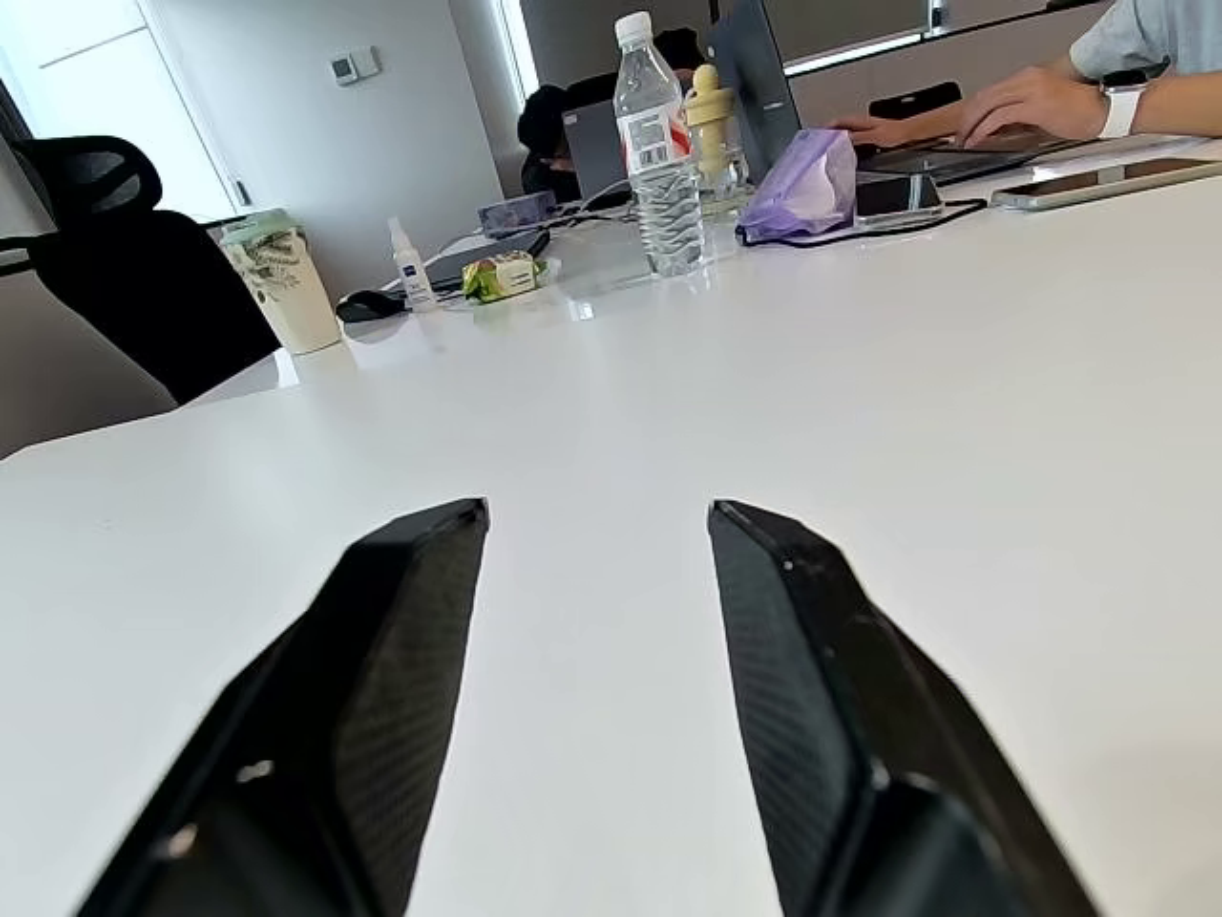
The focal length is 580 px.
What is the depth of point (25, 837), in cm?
17.2
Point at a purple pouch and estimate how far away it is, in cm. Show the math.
Position in the image: (800, 188)
Edges: (758, 186), (856, 186)
Size in pixels = 856 - 758 = 98 px
Real size ~ 10.6 cm
Distance = focal length * real size / size in pixels = 580 * 10.6 / 98 = 62.7 cm
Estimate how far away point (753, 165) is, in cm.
82.6
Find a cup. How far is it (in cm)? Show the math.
Position in the image: (285, 285)
Edges: (257, 301), (315, 265)
Size in pixels = sqrt((315 - 257)**2 + (301 - 265)**2) = 68 px
Real size ~ 7.6 cm
Distance = focal length * real size / size in pixels = 580 * 7.6 / 68 = 64.8 cm
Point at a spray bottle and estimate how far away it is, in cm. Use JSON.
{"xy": [405, 258], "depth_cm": 73.5}
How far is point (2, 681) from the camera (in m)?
0.251
